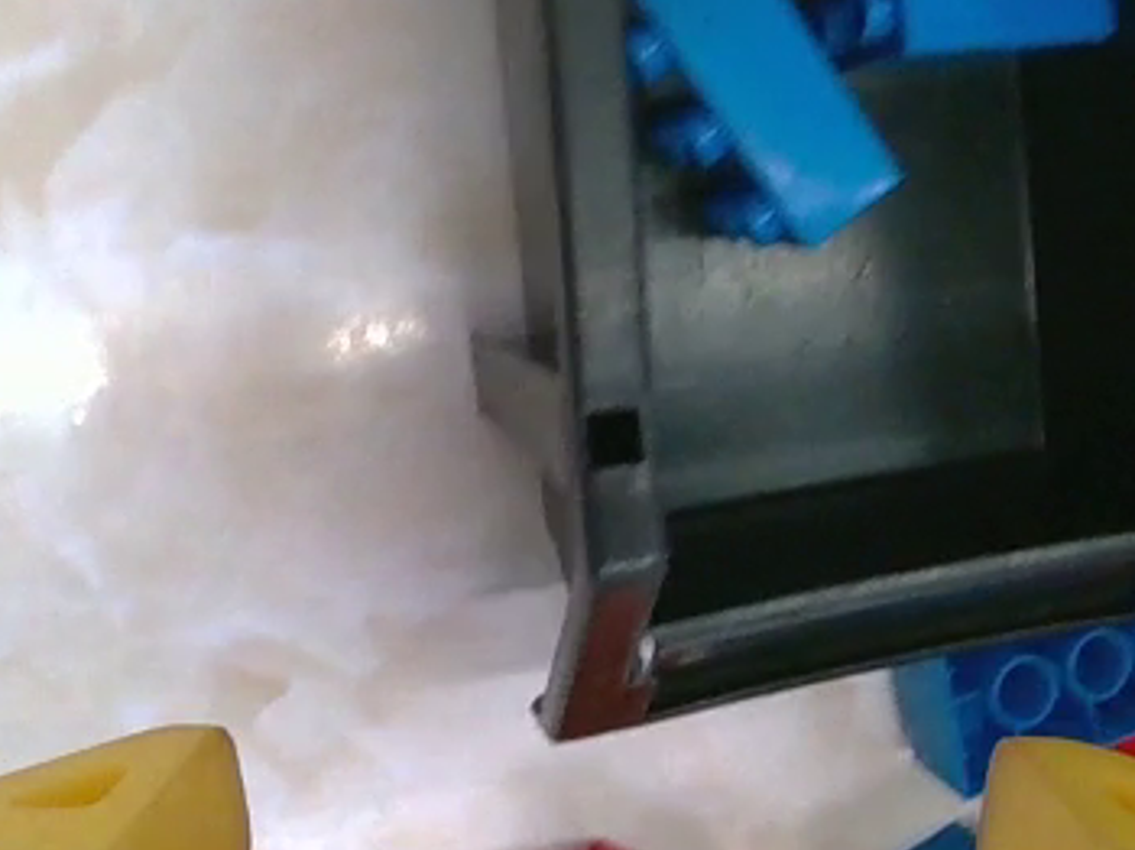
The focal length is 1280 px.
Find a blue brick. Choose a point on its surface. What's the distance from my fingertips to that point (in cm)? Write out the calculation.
Where the fingertips would meet: at (615, 797), depth ≈ 9.4 cm
Blue brick: at (796, 160), depth ≈ 19.8 cm
Ahead = object depth - fingertip depth = 19.8 - 9.4 = 10.4 cm
Right of the fingertips ≈ 2.9 cm
Down from the fingertips ≈ -6.1 cm
Straight-line distance = sqrt(ahead^2 + right^2 + down^2) = sqrt(10.4^2 + 2.9^2 + (-6.1)^2) = 12.4 cm
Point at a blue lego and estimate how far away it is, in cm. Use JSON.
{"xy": [1104, 686], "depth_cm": 23.4}
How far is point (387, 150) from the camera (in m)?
0.216
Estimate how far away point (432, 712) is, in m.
0.225
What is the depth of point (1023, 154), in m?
0.244
